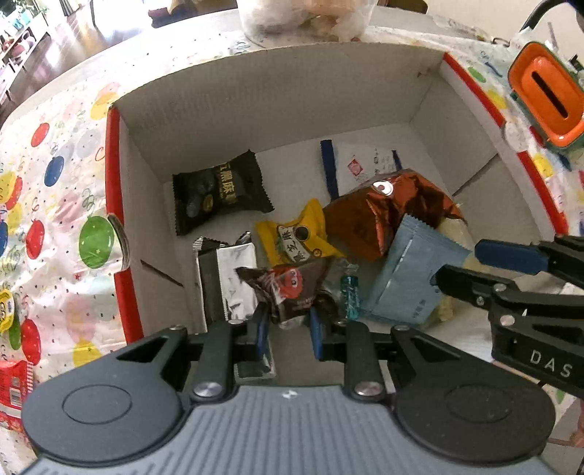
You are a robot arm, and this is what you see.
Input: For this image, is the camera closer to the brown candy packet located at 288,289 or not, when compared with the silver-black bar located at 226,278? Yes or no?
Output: Yes
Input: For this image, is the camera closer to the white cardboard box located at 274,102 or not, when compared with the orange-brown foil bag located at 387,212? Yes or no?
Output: No
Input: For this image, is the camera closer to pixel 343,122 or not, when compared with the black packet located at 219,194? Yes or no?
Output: No
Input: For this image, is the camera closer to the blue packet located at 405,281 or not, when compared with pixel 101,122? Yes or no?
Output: Yes
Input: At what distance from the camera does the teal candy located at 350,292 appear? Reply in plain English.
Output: The camera is separated from the teal candy located at 350,292 by 7.8 inches.
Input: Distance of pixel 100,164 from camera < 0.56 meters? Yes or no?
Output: Yes
